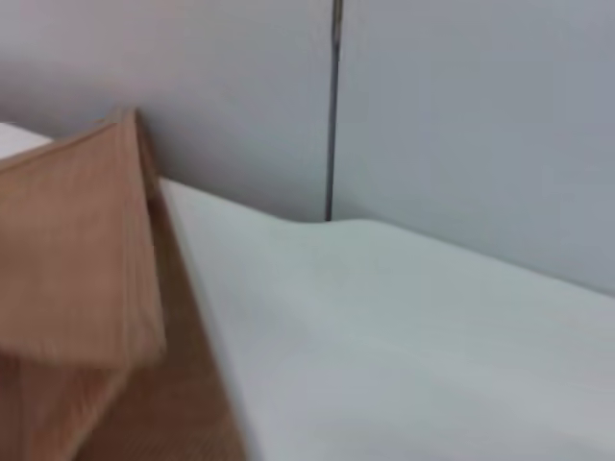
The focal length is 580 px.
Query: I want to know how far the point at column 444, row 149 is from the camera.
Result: 0.307 m
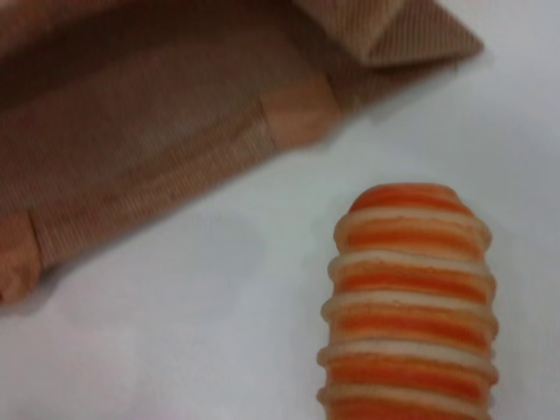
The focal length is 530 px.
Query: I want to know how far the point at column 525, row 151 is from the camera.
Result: 0.177 m
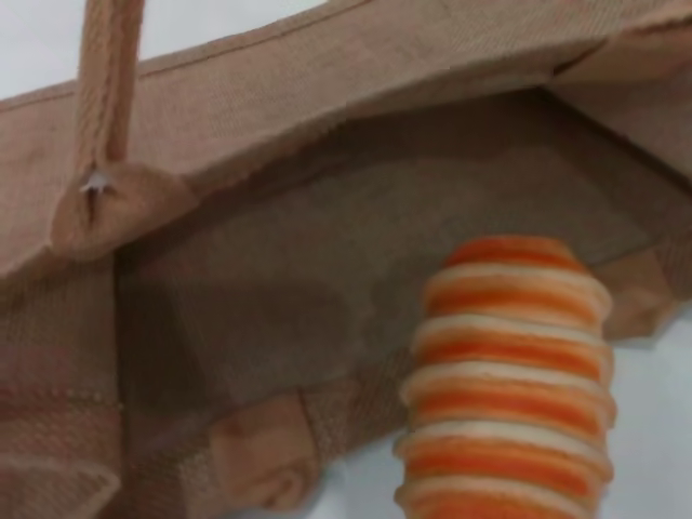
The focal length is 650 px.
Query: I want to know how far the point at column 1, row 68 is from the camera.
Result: 0.285 m
